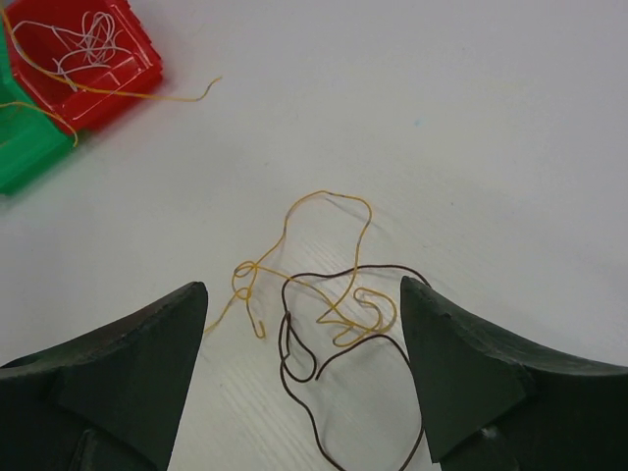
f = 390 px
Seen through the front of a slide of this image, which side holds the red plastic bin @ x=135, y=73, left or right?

left

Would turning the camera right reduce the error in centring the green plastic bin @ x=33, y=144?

no

